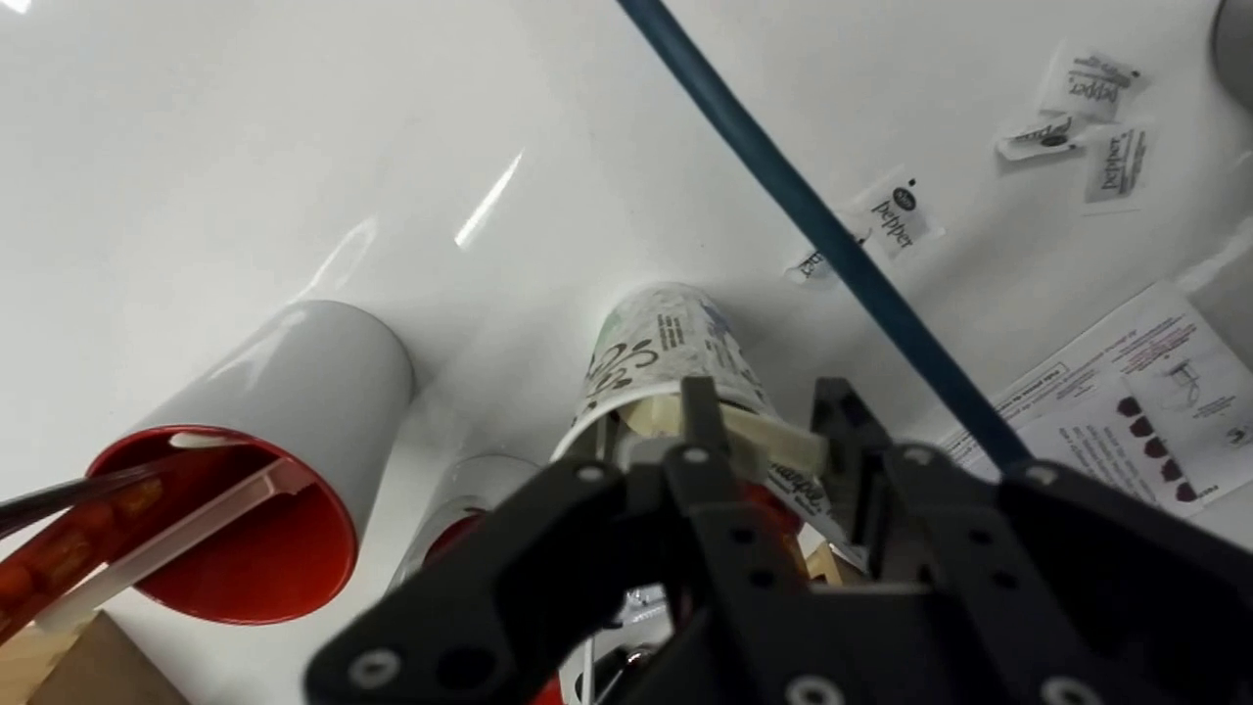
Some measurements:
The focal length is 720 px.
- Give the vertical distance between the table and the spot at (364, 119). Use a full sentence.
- The spot at (364, 119) is 0 mm above the table.
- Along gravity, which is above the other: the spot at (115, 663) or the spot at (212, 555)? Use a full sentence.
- The one that's higher is the spot at (212, 555).
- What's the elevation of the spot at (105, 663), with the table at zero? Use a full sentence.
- The spot at (105, 663) is 23 mm above the table.
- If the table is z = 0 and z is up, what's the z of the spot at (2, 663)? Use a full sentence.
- Measured up from the table, the spot at (2, 663) is at 32 mm.
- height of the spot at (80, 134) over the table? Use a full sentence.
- Relative to the table, the height of the spot at (80, 134) is 0 mm.
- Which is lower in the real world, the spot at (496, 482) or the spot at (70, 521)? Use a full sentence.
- The one that's lower is the spot at (496, 482).
